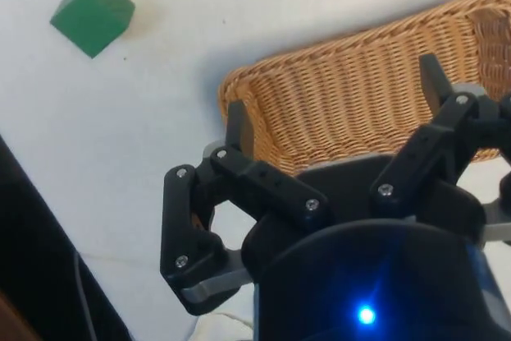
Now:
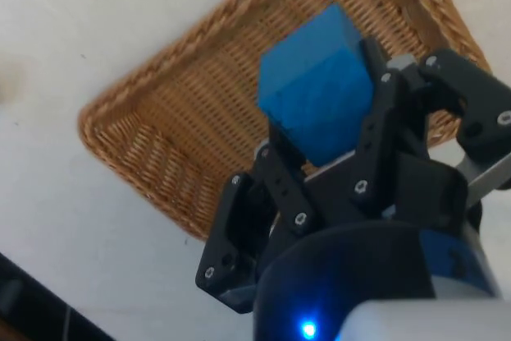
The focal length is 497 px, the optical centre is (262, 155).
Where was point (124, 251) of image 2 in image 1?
[154, 192]
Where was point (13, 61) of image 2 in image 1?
[158, 5]
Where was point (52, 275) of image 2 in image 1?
[67, 200]
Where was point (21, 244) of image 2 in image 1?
[54, 165]
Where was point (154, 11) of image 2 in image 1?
[305, 6]
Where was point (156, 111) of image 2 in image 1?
[265, 83]
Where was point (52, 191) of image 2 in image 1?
[120, 125]
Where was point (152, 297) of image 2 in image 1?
[155, 237]
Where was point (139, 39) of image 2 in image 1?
[279, 23]
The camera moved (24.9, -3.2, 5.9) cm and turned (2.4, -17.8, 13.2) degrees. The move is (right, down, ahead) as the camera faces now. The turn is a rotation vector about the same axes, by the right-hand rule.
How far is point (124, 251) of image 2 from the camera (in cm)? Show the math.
In image 1: (154, 192)
Lens distortion: small
With the camera's turn undone = (154, 192) rotated by (-2.4, 17.8, -13.2) degrees = (322, 218)
Parallax in x = 322 − 124 = 198 px
Pixels from centre = 322 − 262 = 60 px
Depth = (focal length × move right − pixels from centre × move ahead) / parallax = (497 × 24.9 − 60 × 5.9) / 198 = (12375.3 − 354) / 198 = 12021.3 / 198 = 60.7 cm
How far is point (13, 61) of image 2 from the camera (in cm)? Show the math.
In image 1: (158, 5)
Lens distortion: small
With the camera's turn undone = (158, 5) rotated by (-2.4, 17.8, -13.2) degrees = (285, 40)
Parallax in x = 285 − 13 = 272 px
Pixels from centre = 285 − 262 = 23 px
Depth = (focal length × move right − pixels from centre × move ahead) / parallax = (497 × 24.9 − 23 × 5.9) / 272 = (12375.3 − 135.7) / 272 = 12239.6 / 272 = 45.0 cm
